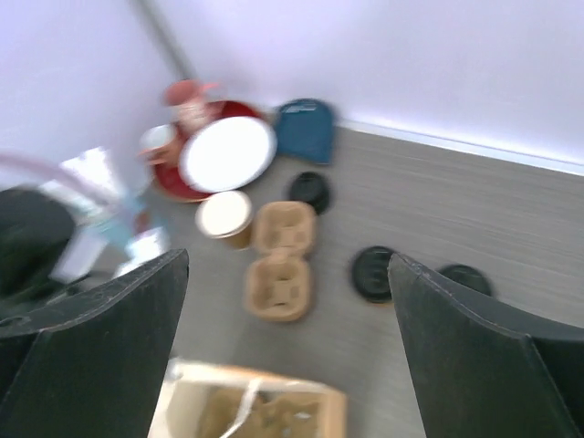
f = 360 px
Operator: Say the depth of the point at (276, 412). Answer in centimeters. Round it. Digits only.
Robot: 52
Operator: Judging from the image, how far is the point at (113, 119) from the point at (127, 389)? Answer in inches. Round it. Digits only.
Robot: 33
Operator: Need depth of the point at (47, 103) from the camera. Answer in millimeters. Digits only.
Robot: 681
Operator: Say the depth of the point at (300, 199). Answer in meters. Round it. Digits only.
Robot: 0.69
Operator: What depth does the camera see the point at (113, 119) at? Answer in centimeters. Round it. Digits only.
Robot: 81
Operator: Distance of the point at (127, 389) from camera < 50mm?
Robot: No
